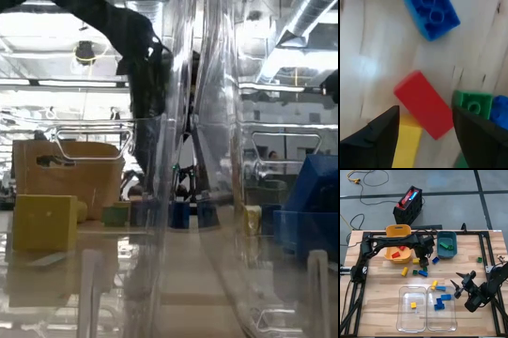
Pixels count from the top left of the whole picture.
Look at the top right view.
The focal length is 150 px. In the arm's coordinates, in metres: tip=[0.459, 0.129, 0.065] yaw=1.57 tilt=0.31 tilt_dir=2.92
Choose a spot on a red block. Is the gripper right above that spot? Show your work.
Red block: at (423, 104)
Going straight down, the gripper lands at: (422, 105)
Error right in the image ~ 0.001 m
Error up in the image ~ 0.001 m
Image right, in the arm's axes = (cos(yaw), sin(yaw)) = (cos(1.57), sin(1.57)) = (0.001, 1.000)
Image up, in the arm's axes = (-sin(yaw), cos(yaw)) = (-1.000, 0.001)
Move = error right * image right + error up * image up = 0.001 * (0.001, 1.000) + 0.001 * (-1.000, 0.001) = (-0.001, 0.001) m
New position = tip + move = (0.459, 0.129) + (-0.001, 0.001) = (0.458, 0.130) m
Length of the move = sqrt((-0.001)**2 + 0.001**2) = 0.001 m
Lined up (within 0.02 m)? 0.001 < 0.02, so yes
